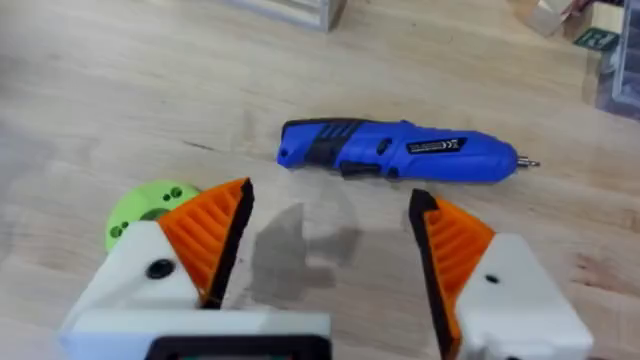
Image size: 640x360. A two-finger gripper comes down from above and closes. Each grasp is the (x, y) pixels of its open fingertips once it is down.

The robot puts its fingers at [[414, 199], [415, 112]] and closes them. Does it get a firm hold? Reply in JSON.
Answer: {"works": true}

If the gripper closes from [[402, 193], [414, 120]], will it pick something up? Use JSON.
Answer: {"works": true}

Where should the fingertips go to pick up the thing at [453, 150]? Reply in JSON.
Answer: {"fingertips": [[391, 193], [392, 116]]}

